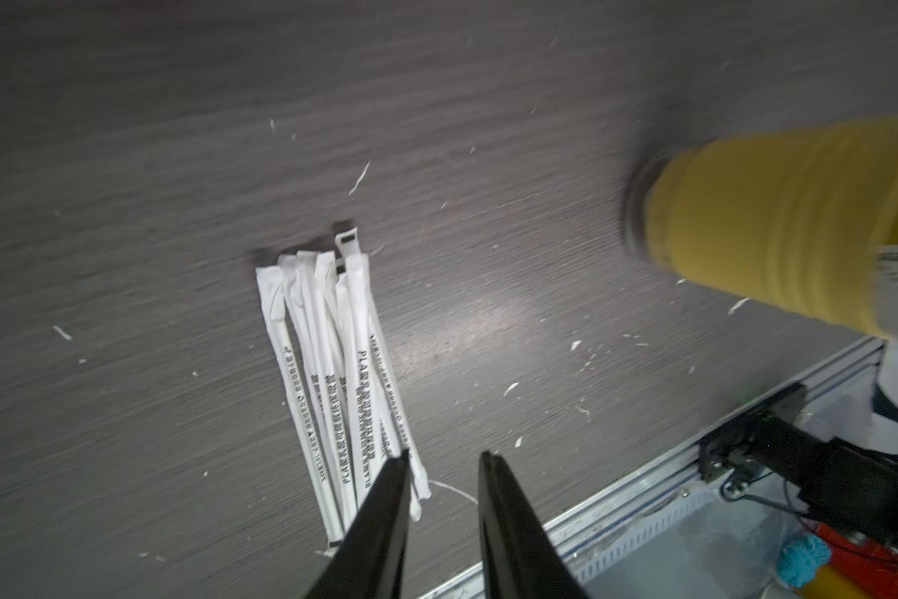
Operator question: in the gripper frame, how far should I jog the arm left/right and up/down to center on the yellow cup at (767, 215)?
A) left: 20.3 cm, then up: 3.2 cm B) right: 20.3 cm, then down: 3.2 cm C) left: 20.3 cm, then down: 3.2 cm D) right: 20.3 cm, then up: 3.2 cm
D
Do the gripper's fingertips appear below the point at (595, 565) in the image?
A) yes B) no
B
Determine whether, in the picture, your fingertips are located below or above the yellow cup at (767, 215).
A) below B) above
A
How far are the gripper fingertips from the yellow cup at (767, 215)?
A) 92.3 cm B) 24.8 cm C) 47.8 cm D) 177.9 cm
B
